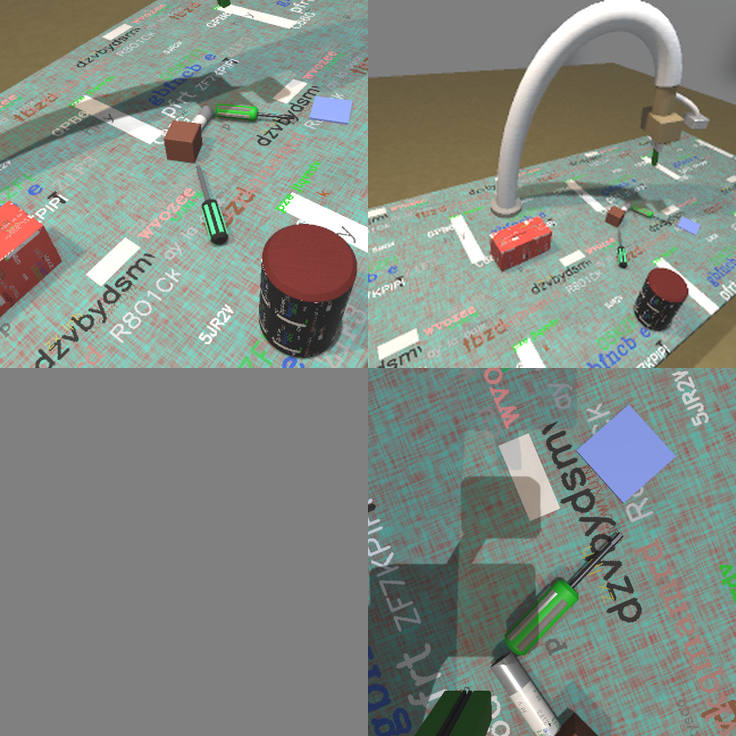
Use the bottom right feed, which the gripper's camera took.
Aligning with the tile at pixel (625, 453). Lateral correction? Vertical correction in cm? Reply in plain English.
Lining the jaws up with the tile at pixel (625, 453) requires a translation of 7.2 centimetres right and 10.0 centimetres up.
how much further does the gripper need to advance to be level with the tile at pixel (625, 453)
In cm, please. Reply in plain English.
The fingertips would draw level with the tile at pixel (625, 453) after a forward move of 18.8 centimetres.
